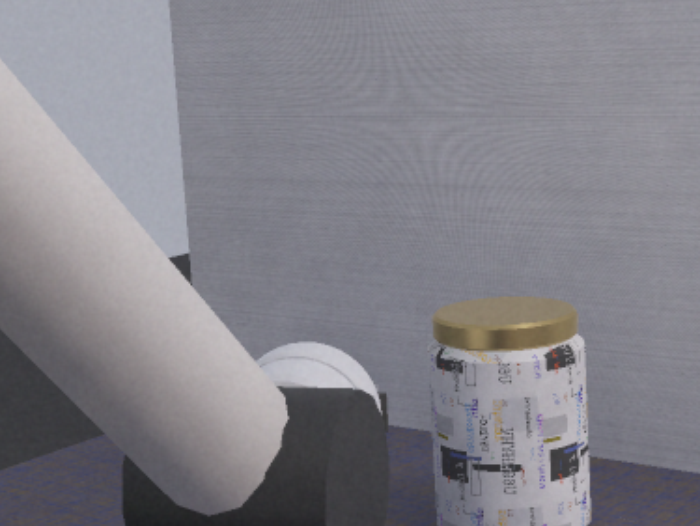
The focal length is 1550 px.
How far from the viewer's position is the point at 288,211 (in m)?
1.167

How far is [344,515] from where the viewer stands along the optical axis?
0.611 metres

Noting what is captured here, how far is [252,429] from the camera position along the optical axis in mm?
590

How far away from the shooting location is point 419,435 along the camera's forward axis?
1.110 meters

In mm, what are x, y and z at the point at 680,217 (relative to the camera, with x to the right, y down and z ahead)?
(205, -28, 965)

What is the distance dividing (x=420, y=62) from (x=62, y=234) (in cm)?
59.1

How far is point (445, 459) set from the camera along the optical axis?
879 millimetres

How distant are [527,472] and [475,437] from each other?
3.5 centimetres

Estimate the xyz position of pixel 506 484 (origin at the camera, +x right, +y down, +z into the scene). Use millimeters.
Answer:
(87, 122, 858)

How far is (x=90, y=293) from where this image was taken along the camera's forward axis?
52.2 cm

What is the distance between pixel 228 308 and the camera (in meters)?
1.224

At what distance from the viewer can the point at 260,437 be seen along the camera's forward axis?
23.36 inches

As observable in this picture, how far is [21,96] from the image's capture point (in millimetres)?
499

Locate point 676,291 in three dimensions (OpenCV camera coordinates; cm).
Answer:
(20.5, 1.8, 97.5)
